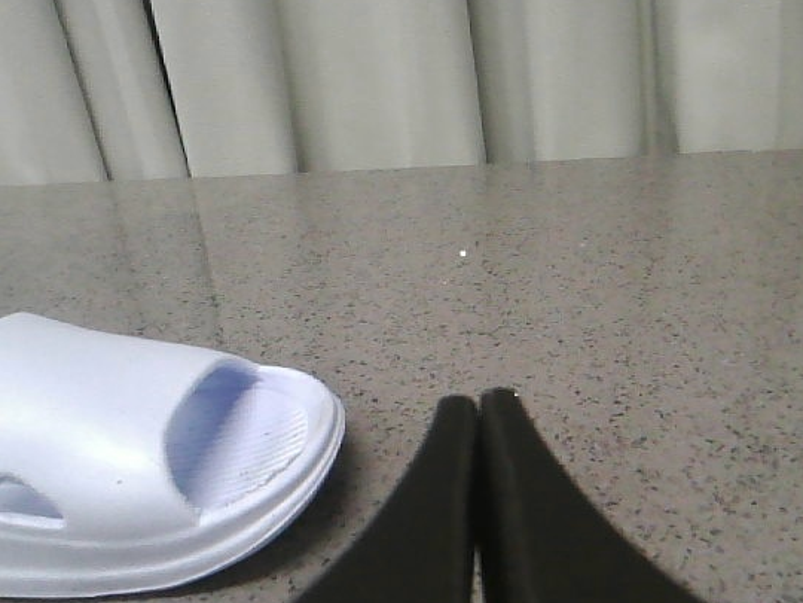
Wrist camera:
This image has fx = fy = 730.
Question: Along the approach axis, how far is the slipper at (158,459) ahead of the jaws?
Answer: Approximately 80 millimeters.

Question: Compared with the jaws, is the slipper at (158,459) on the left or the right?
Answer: Left.

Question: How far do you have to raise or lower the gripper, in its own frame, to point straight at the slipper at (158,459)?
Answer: 60 millimeters down.

